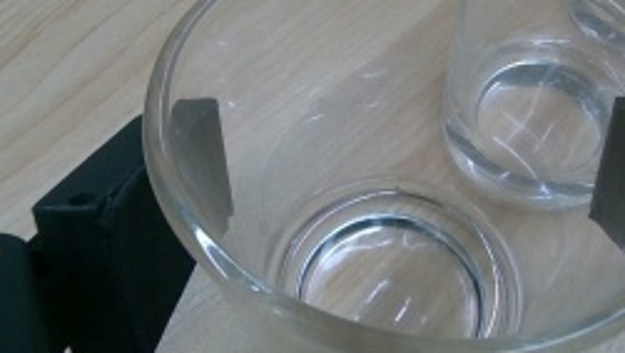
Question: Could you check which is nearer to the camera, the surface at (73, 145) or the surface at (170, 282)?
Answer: the surface at (170, 282)

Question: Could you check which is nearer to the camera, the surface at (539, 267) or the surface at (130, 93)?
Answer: the surface at (539, 267)

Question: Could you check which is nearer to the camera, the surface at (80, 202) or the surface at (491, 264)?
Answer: the surface at (80, 202)

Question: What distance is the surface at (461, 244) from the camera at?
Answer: 14.0 cm

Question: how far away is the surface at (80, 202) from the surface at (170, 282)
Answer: 2.2 cm

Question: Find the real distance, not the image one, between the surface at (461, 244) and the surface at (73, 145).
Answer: 12.1 cm

